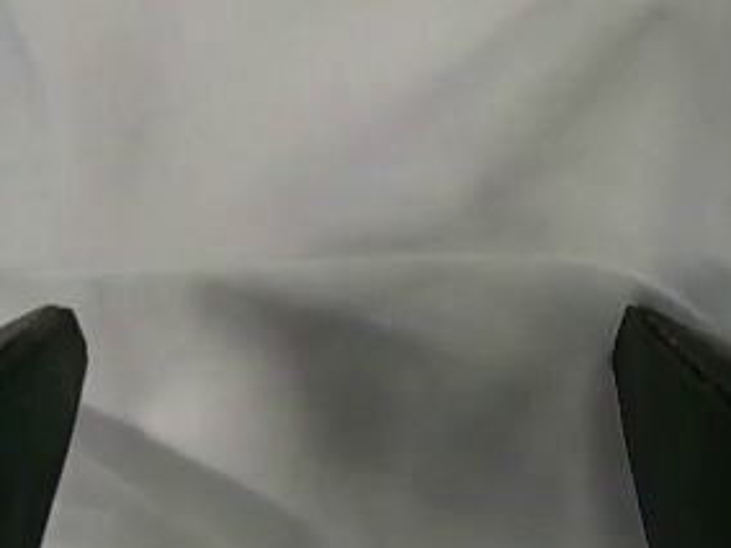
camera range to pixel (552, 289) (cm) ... 15
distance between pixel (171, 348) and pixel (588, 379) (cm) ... 8
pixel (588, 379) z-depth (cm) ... 15
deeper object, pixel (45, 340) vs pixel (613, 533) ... pixel (613, 533)
